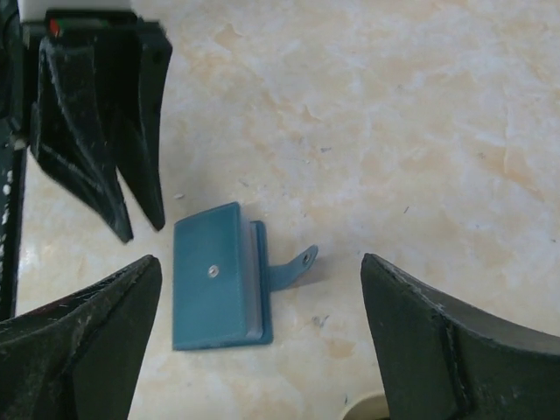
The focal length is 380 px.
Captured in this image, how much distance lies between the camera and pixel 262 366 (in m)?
0.29

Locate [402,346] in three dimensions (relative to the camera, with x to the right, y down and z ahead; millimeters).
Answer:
(35, 39, 108)

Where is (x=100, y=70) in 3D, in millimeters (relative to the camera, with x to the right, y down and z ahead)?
(-104, -81, 215)

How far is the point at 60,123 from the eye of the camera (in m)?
0.22

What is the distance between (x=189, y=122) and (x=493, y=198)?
290 mm

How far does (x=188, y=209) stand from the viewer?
0.35 meters

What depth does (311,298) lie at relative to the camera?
0.30 m

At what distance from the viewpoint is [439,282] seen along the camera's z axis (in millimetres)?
294

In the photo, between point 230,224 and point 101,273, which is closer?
point 230,224

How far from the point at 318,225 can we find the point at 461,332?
9.72 inches

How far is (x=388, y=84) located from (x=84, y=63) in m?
0.28

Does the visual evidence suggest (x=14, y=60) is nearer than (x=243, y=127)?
Yes

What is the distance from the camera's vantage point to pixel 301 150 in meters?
0.36

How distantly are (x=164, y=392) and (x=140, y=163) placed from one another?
0.588ft

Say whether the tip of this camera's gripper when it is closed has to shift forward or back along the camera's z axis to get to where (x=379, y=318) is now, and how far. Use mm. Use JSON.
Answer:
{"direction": "back", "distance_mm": 20}

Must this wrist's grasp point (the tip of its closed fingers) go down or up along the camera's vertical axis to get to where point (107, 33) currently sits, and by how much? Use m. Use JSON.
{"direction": "up", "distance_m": 0.117}

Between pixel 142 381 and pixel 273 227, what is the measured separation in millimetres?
164

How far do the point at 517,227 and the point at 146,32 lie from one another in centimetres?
30.1

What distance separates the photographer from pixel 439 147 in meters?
0.34

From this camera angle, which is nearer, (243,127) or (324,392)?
(324,392)

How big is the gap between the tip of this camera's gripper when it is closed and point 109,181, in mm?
126

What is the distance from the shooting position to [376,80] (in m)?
0.37

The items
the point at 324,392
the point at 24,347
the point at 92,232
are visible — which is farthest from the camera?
the point at 92,232

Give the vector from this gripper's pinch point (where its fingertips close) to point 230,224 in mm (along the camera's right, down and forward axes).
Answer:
(-31, -10, 146)

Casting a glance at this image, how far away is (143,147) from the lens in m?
0.24

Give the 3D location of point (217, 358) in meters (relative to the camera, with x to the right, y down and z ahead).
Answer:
(-0.049, 0.117, 0.295)

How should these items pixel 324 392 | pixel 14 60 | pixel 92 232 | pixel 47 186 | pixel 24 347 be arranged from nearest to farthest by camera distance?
pixel 24 347
pixel 14 60
pixel 324 392
pixel 92 232
pixel 47 186
